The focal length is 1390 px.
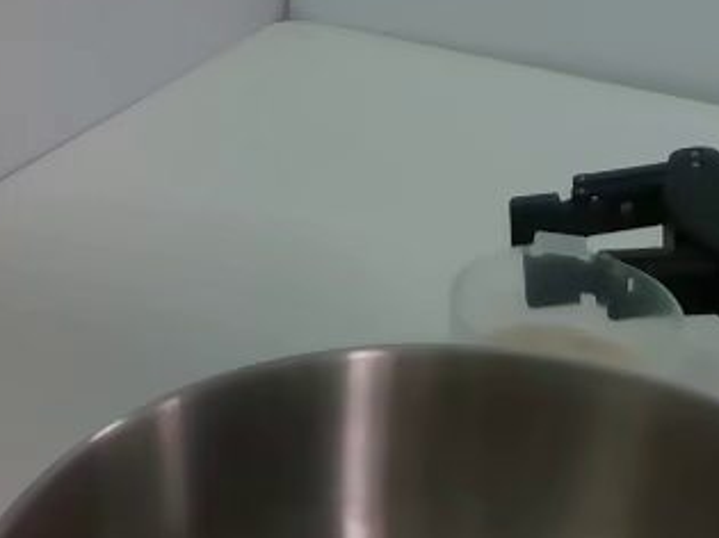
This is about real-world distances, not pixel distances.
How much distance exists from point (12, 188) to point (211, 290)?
5.01 inches

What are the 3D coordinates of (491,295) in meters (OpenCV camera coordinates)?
(0.045, 0.009, 0.476)

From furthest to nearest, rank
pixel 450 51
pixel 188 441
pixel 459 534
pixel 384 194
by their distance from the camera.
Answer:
pixel 450 51 → pixel 384 194 → pixel 459 534 → pixel 188 441

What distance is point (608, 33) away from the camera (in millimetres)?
811

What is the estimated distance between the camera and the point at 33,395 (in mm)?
489

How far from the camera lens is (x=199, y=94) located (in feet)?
2.473

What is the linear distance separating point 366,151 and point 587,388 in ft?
1.158

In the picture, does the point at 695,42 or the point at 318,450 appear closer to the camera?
the point at 318,450

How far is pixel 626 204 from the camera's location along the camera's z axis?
50.6 centimetres

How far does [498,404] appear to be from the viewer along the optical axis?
0.370 meters

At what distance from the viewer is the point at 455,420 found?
0.370m

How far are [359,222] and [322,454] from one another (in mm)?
278

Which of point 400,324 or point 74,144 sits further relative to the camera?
point 74,144

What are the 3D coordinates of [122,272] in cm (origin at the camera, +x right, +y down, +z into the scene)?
(-9.8, 0.1, 57.3)

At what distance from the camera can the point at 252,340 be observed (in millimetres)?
534

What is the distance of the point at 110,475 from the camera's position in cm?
31.7

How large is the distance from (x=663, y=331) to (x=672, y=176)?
0.214 ft

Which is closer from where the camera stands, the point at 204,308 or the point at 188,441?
the point at 188,441

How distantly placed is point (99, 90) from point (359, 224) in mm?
162

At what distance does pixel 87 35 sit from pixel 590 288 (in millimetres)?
317

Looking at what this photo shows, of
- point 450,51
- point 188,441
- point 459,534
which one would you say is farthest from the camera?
point 450,51

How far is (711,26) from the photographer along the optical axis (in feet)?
2.587

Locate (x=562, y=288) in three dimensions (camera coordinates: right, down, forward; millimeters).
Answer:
(69, 7, 470)
